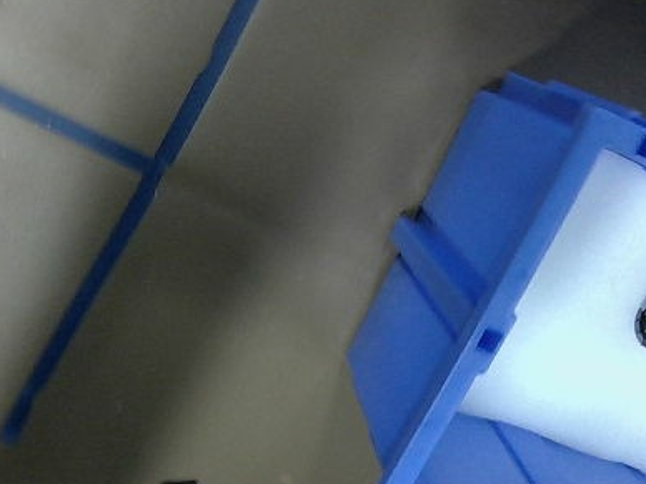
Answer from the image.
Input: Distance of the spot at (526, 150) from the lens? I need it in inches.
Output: I'd estimate 12.4 inches.
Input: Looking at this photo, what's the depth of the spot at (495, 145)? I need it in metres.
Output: About 0.346 metres from the camera.
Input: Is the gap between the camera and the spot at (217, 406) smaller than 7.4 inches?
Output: nope
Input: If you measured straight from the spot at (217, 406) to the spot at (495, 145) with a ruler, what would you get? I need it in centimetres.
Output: The distance is about 22.0 centimetres.
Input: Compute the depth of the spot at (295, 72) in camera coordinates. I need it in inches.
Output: 15.4 inches.
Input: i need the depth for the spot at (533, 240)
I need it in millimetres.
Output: About 277 millimetres.
